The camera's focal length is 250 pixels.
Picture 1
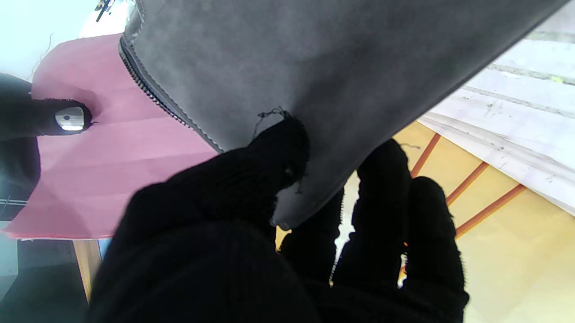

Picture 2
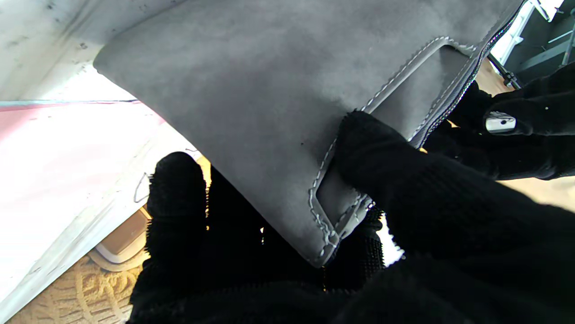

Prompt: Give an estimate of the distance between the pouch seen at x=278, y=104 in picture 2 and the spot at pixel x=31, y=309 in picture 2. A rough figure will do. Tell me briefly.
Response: Close to 59 cm.

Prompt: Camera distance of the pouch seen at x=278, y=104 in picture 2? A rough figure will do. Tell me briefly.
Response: It's roughly 12 cm from the lens.

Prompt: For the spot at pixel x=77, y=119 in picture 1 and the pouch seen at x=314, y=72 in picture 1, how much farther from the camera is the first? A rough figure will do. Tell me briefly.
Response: 4 cm farther.

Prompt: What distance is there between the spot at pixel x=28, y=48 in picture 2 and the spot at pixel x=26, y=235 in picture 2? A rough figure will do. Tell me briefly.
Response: 22 cm

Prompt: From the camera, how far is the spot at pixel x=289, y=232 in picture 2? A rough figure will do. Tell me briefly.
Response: The spot at pixel x=289, y=232 in picture 2 sits about 10 cm away.

